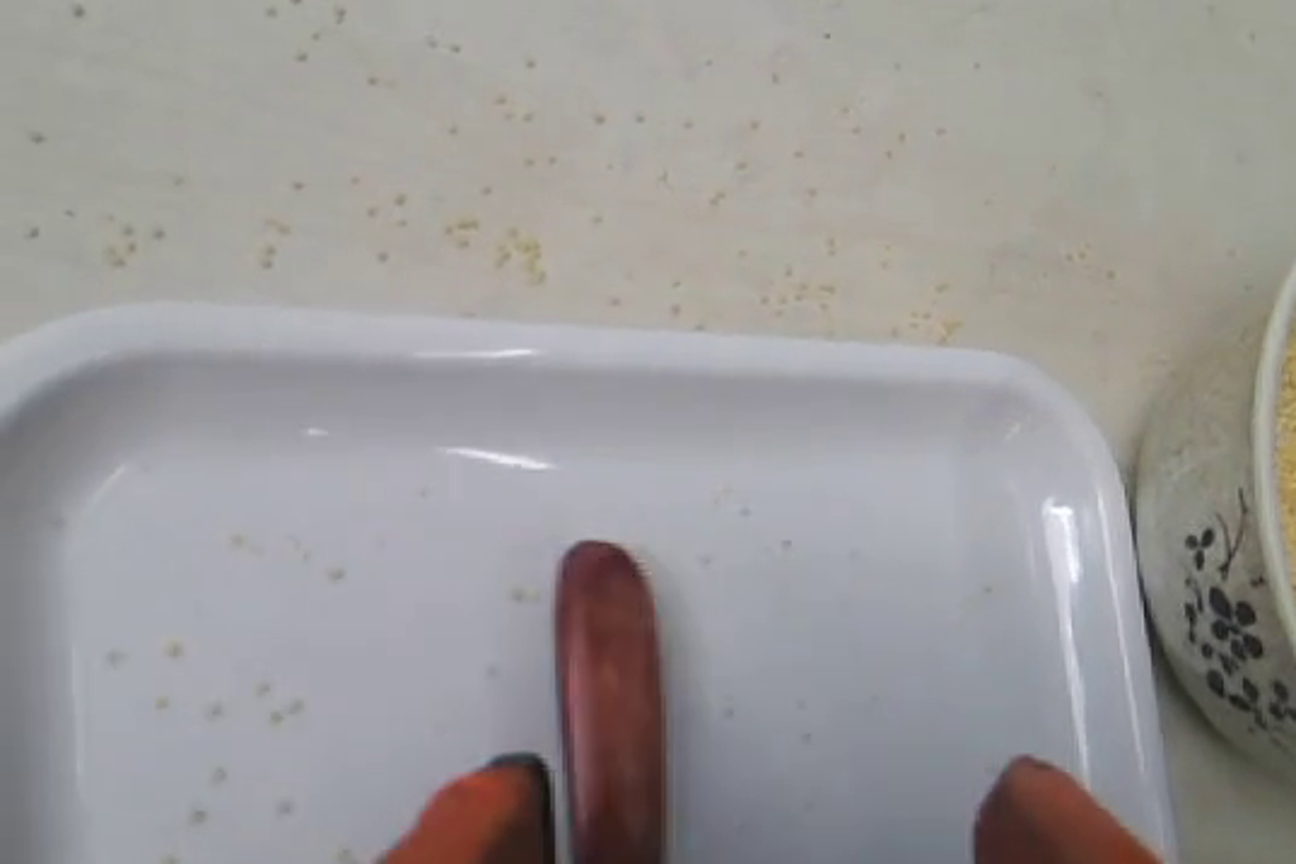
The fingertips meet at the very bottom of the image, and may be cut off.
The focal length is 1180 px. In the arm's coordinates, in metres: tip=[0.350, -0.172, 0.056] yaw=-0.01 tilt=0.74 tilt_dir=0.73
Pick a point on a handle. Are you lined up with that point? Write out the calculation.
Handle: at (609, 800)
Going straight down, the gripper lands at: (569, 793)
Gap right in the image ≈ 0.005 m
Gap up in the image ≈ -0.001 m
Image right, in the arm's axes = (cos(yaw), sin(yaw)) = (cos(-0.01), sin(-0.01)) = (1.000, -0.010)
Image up, in the arm's axes = (-sin(yaw), cos(yaw)) = (0.010, 1.000)
Move = gap right × image right + gap up × image up = 0.005 × (1.000, -0.010) + (-0.001) × (0.010, 1.000) = (0.005, -0.001) m
New position = tip + move = (0.350, -0.172) + (0.005, -0.001) = (0.355, -0.173) m
Length of the move = √(0.005² + (-0.001)²) = 0.005 m
Lined up (within 0.02 m)? 0.005 < 0.02, so yes
